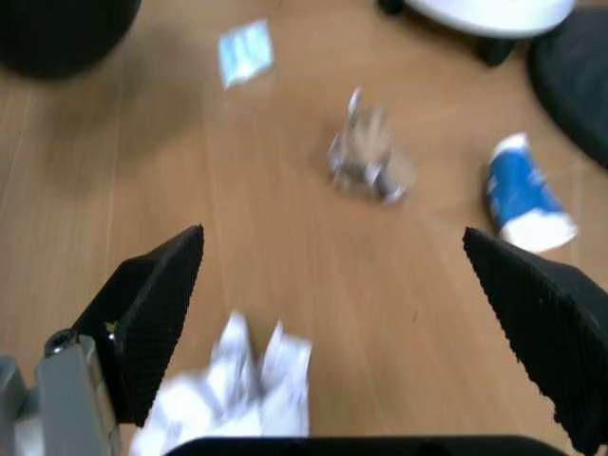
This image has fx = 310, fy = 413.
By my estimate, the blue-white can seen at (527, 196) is 41 centimetres from the camera.
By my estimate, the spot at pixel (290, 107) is 55 centimetres from the camera.
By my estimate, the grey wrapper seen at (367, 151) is 41 centimetres from the camera.
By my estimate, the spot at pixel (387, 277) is 41 centimetres from the camera.
